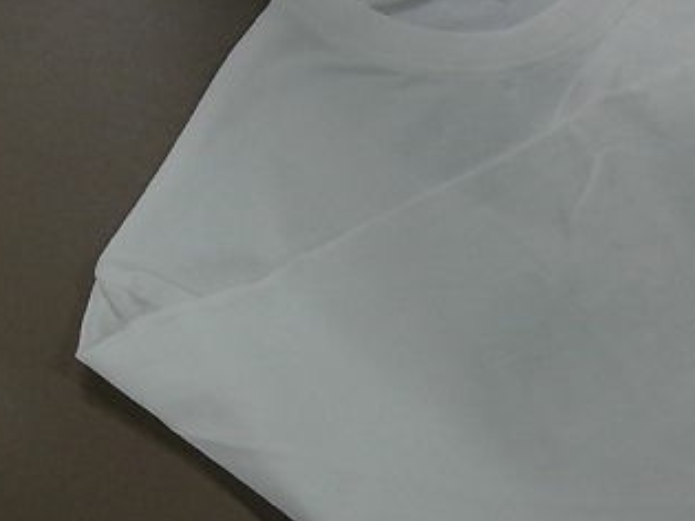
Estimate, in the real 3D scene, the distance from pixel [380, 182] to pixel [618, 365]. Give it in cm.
12.0

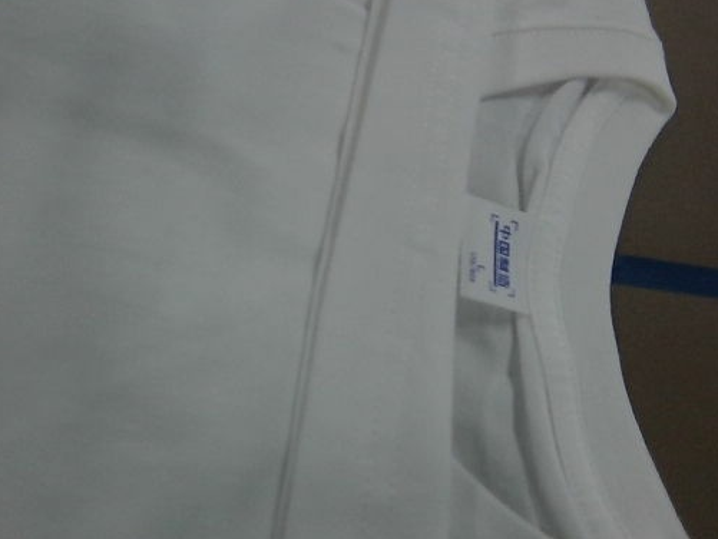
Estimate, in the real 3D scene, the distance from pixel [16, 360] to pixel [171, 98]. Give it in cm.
7.7

